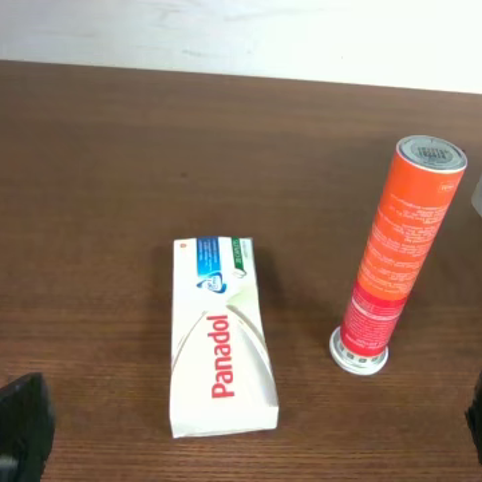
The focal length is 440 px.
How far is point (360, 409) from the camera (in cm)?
23.5
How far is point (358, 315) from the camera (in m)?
0.227
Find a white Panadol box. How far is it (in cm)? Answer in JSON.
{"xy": [221, 376], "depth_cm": 21.1}
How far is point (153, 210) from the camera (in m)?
0.346
